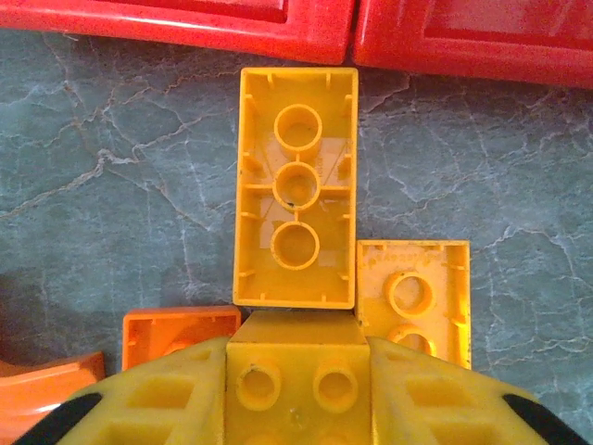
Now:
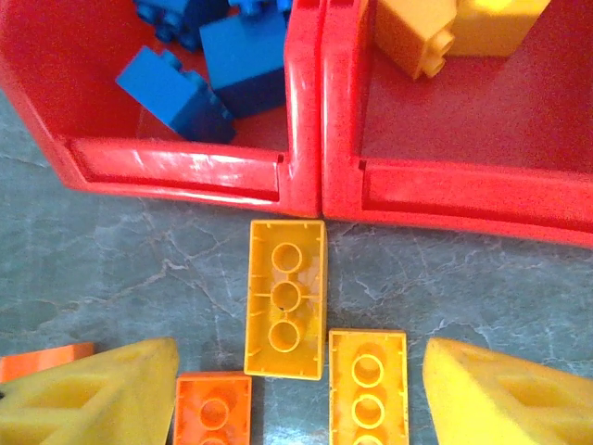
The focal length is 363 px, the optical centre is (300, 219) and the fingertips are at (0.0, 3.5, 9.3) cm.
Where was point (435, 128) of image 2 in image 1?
out of view
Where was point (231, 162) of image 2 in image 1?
out of view
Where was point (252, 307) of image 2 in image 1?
[244, 203]
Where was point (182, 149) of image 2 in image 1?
out of view
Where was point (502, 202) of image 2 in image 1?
out of view
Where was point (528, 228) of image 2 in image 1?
out of view
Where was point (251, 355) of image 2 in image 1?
[244, 276]
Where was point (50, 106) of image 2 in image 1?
out of view
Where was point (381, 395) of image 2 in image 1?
[432, 329]
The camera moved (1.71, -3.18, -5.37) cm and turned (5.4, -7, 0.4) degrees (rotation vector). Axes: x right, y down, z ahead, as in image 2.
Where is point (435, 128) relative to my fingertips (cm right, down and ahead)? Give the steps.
Same point in image 1: out of view, so can't triangulate
Depth ≈ 16.8 cm
Right of the camera = (x − centre x) × depth / focal length = (435 − 300) × 16.8 / 363 = 6.2 cm
Down from the camera = (y − centre y) × depth / focal length = (128 − 219) × 16.8 / 363 = -4.2 cm
From the fingertips = (right, down, depth) − fingertips = (6.2, -4.2, 16.8) − (0.0, 3.5, 9.3) = (6.2, -7.7, 7.5) cm
Is that point where the fingertips would close? no
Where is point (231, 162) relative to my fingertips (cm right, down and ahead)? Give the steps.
Same point in image 1: out of view, so can't triangulate
Depth ≈ 14.0 cm
Right of the camera = (x − centre x) × depth / focal length = (231 − 300) × 14.0 / 363 = -2.7 cm
Down from the camera = (y − centre y) × depth / focal length = (162 − 219) × 14.0 / 363 = -2.2 cm
From the fingertips = (right, down, depth) − fingertips = (-2.7, -2.2, 14.0) − (0.0, 3.5, 9.3) = (-2.7, -5.7, 4.7) cm
Is that point where the fingertips would close? no
